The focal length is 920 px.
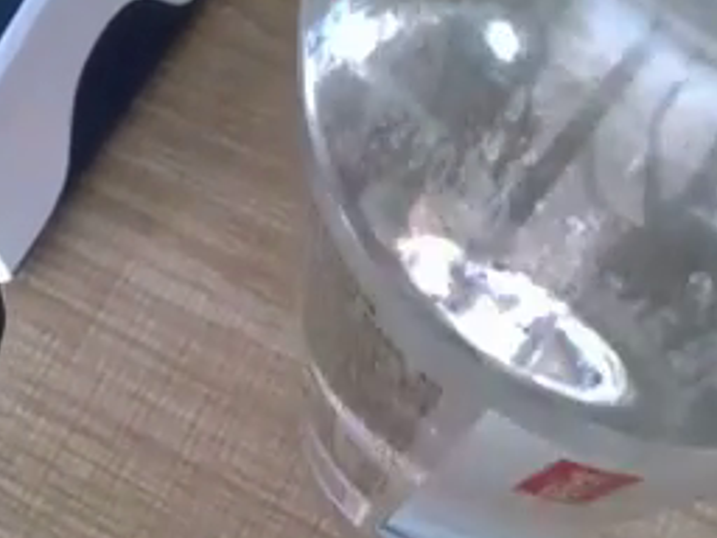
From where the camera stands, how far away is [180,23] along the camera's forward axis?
9.30 inches

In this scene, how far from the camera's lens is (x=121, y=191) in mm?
223

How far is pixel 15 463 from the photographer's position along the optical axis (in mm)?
197

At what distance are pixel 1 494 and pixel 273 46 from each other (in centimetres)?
13.1

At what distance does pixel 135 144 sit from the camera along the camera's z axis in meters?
0.228

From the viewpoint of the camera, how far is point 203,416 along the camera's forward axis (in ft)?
0.671

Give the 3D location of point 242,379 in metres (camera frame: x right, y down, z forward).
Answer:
(-0.027, 0.026, 0.208)

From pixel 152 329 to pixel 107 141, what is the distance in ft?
0.167

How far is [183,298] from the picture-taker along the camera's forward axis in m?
0.214

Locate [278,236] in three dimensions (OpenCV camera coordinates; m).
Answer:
(-0.020, -0.008, 0.222)

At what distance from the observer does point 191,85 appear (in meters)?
0.235

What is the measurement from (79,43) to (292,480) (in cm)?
10.6

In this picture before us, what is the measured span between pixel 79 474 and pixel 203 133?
0.294 feet

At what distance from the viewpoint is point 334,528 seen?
198mm

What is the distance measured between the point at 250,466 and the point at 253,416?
0.46 inches

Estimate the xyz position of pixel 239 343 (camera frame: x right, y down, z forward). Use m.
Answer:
(-0.028, 0.018, 0.211)

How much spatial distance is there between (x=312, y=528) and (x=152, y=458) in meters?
0.039

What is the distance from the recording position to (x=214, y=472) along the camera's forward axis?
200 mm
